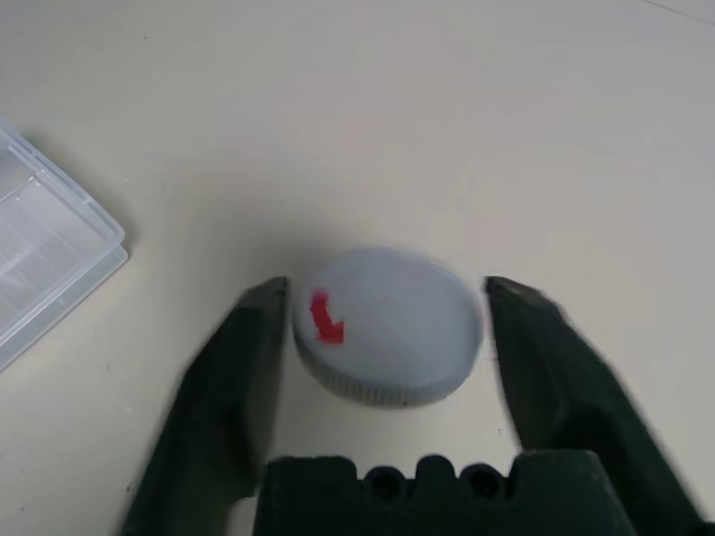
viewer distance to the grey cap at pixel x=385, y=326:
10.9 centimeters.
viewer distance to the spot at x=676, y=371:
19.2 centimeters.
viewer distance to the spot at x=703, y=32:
29.3 centimeters.
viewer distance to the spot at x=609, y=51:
28.9 centimeters.
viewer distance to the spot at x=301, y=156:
25.9 centimeters.
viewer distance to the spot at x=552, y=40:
29.7 centimeters.
